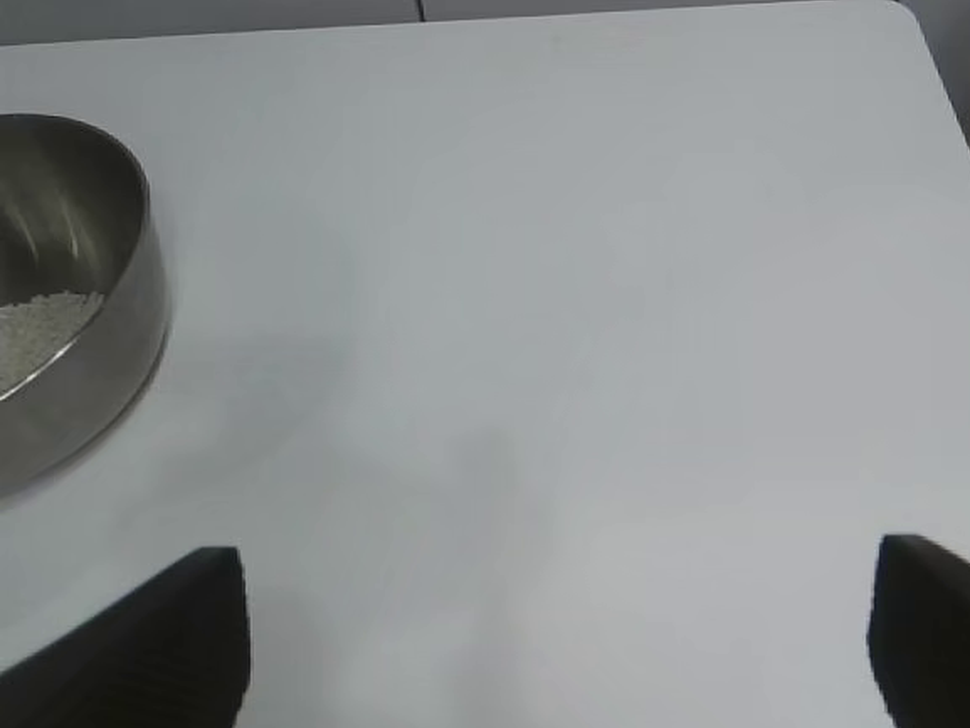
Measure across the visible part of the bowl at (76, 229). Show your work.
Actual size: about 15.7 cm
Edges: (84, 123), (84, 446)
Size in pixels = 446 - 123 = 323 px
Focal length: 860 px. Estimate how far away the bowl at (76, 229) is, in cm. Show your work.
Distance from the camera = focal length * actual size / size in pixels = 860 * 15.7 / 323 = 41.8 cm
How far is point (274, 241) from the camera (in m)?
0.481
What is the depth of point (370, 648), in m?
0.336
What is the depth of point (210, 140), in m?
0.539
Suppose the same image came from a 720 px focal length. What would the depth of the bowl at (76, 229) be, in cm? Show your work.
Distance from the camera = focal length * actual size / size in pixels = 720 * 15.7 / 323 = 35.0 cm
